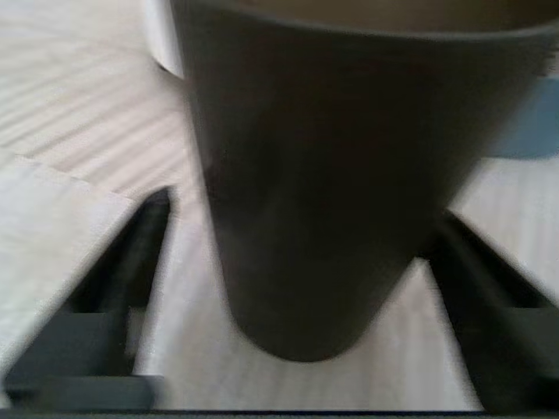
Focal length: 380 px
<question>Work out which of the point at (59, 218) and the point at (226, 336) is closer to the camera.</question>
<answer>The point at (226, 336).</answer>
<question>Ranking the point at (194, 328) and the point at (17, 133) by distance from the camera, which comes out farther?</question>
<answer>The point at (17, 133).</answer>
<question>Camera distance of the point at (222, 396)? I need it in centimeters. Write numbers in words.</question>
<answer>Fifteen centimetres.</answer>
<question>Estimate how far from the lens the point at (154, 113) is. I need it in centimeters. Write numbers in words.</question>
<answer>Twenty-eight centimetres.</answer>
<question>Find the depth of the point at (16, 28). I need it in centimeters. Write numbers in words.</question>
<answer>Thirty-eight centimetres.</answer>
